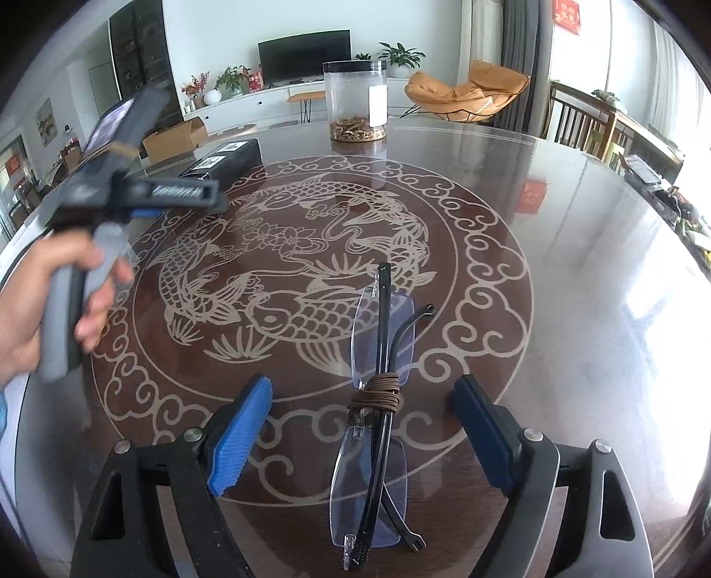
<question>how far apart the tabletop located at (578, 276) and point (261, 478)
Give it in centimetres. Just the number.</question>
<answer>25.0</answer>
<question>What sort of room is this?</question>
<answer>A home living or dining area</answer>
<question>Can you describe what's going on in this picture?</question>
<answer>A pair of folded glasses bound with a brown band lies on a shiny, decorated table, between the two jaws of a gripper. On the left, a hand holds another gripper-like device with a phone-like screen on top. Behind are a clear jar, boxes, a TV, plants and a tan leather chair.</answer>
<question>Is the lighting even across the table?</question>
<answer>No, bright daylight leaves strong glare on the right side of the glossy table.</answer>
